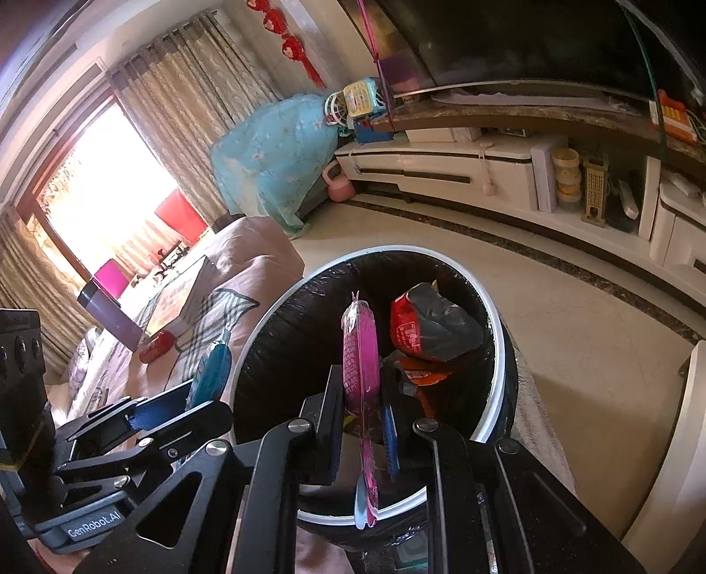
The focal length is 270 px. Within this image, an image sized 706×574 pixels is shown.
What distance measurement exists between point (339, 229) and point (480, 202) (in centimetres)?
76.2

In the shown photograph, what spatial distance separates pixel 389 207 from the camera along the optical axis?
1.329 metres

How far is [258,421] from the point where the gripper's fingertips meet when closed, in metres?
0.119

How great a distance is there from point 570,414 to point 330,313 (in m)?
0.569

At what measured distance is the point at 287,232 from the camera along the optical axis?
1.541 metres

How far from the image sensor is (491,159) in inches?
27.39

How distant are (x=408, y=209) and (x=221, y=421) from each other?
1262 mm

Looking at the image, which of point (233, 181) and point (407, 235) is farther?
point (233, 181)

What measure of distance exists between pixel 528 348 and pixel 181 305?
753 mm

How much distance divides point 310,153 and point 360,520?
1.634 m

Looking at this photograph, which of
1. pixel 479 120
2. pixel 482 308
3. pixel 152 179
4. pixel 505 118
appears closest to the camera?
pixel 482 308

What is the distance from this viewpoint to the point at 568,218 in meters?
0.622

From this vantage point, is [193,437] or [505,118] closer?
[193,437]

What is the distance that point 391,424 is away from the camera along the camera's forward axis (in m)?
0.080

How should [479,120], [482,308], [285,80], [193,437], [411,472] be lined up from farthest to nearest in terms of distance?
[285,80]
[479,120]
[482,308]
[193,437]
[411,472]

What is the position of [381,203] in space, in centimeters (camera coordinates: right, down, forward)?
(12.4, -53.7, 138.7)

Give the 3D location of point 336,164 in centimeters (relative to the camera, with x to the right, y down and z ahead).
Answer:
(-12.5, -82.8, 146.8)

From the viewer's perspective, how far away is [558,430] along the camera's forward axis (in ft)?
1.370

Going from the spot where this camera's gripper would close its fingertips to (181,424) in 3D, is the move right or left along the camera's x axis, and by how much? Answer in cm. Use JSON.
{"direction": "left", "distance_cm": 8.4}

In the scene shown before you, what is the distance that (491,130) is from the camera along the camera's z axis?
0.743 metres

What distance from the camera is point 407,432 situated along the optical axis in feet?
0.250

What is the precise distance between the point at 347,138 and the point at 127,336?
148.3cm

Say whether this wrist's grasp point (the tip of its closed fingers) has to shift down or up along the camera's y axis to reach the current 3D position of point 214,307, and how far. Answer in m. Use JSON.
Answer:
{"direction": "up", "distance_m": 0.032}

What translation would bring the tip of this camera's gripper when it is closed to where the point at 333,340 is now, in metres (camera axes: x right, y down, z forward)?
(-0.025, -0.001, 0.137)

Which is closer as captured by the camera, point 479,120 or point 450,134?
point 479,120

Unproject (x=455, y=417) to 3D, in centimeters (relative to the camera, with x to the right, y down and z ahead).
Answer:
(6.1, 7.2, 15.4)

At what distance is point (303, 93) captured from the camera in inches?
61.40
